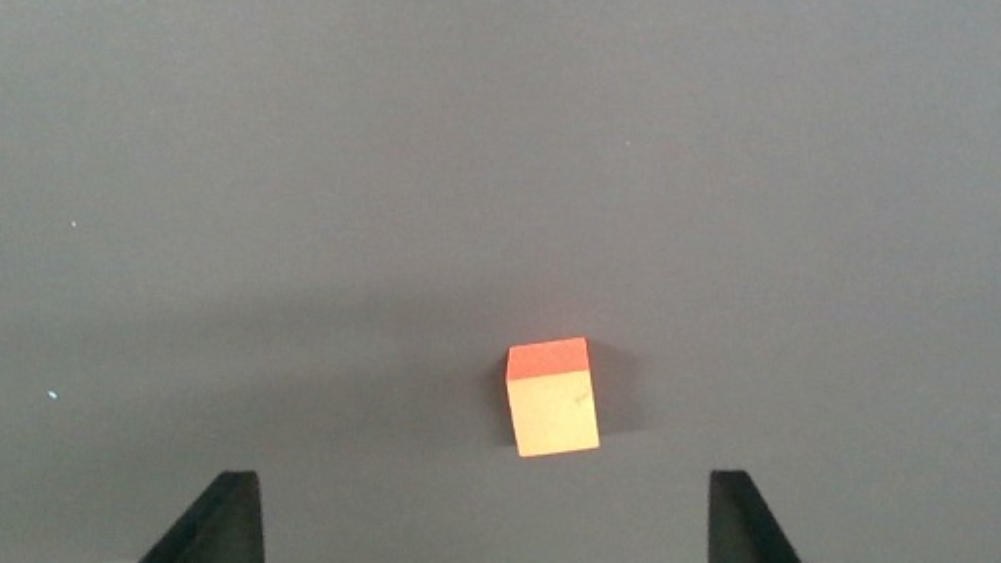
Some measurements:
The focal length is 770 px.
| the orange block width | 58 mm |
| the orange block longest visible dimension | 82 mm |
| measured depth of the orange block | 553 mm |
